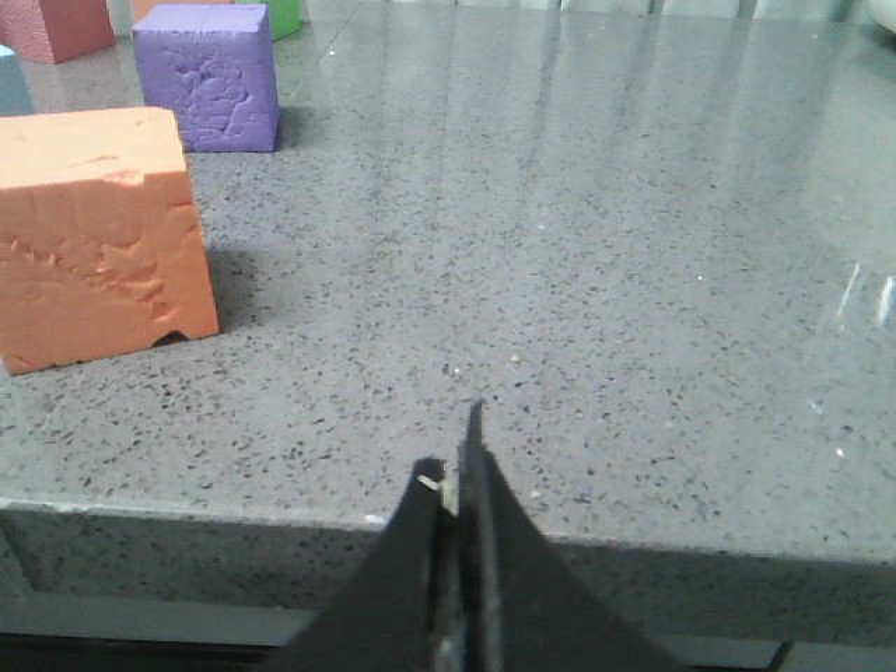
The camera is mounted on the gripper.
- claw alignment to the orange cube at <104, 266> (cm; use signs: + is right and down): -10.3, -1.4
